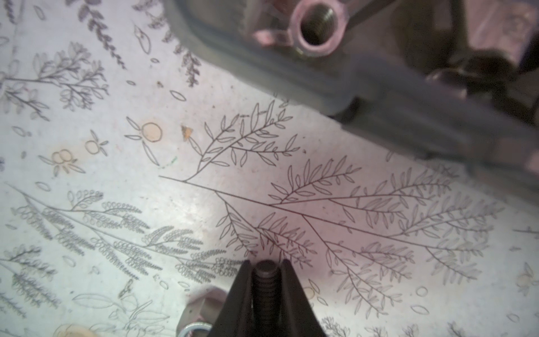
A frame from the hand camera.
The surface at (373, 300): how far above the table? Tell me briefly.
It's 0.0 inches up.
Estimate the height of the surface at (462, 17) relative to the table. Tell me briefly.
It's 0.7 inches up.
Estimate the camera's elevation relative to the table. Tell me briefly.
It's 3.4 inches up.
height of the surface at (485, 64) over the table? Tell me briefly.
It's 0.6 inches up.
